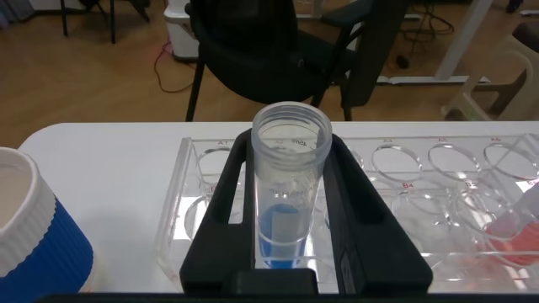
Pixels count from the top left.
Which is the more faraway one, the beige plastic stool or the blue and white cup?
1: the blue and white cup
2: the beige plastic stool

2: the beige plastic stool

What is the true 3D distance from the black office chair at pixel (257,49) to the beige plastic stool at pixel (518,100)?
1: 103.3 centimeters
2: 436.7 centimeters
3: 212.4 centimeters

1: 103.3 centimeters

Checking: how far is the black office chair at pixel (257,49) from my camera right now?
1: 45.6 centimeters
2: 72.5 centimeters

2: 72.5 centimeters

